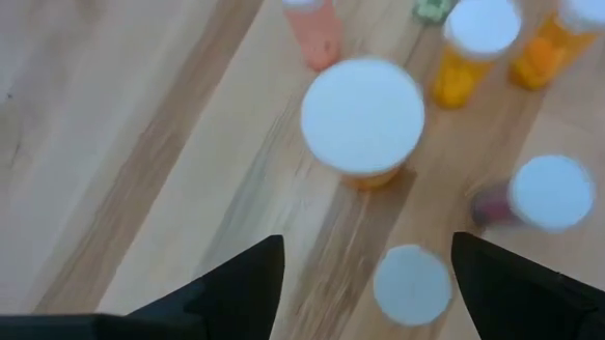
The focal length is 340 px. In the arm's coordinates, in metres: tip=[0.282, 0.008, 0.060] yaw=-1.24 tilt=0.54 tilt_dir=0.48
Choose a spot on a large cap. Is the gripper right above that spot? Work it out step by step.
Large cap: at (362, 114)
Where the gripper would land: (366, 250)
Gap right in the picture: about 0.000 m
Gap up in the picture: about 0.049 m
Picture right, in the arm's axes = (cos(yaw), sin(yaw)) = (cos(-1.24), sin(-1.24)) = (0.325, -0.946)
Picture up, in the arm's axes = (-sin(yaw), cos(yaw)) = (0.946, 0.325)
Move = gap right * picture right + gap up * picture up = 0.000 * (0.325, -0.946) + 0.049 * (0.946, 0.325) = (0.046, 0.016) m
Target = tip + move = (0.282, 0.008) + (0.046, 0.016) = (0.328, 0.024) m
Distance to move = sqrt(0.046^2 + 0.016^2) = 0.049 m
Lined up (within 0.02 m)? 0.049 >= 0.02, so no
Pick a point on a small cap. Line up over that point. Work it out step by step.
Small cap: at (413, 285)
Where the gripper would land: (366, 250)
Gap right in the picture: about 0.017 m
Gap up in the picture: about -0.012 m
Picture right, in the arm's axes = (cos(yaw), sin(yaw)) = (cos(-1.24), sin(-1.24)) = (0.325, -0.946)
Picture up, in the arm's axes = (-sin(yaw), cos(yaw)) = (0.946, 0.325)
Move = gap right * picture right + gap up * picture up = 0.017 * (0.325, -0.946) + (-0.012) * (0.946, 0.325) = (-0.006, -0.020) m
Target = tip + move = (0.282, 0.008) + (-0.006, -0.020) = (0.276, -0.012) m
Distance to move = sqrt((-0.006)^2 + (-0.020)^2) = 0.021 m
Lined up to begin with (within 0.02 m)? 0.021 >= 0.02, so no
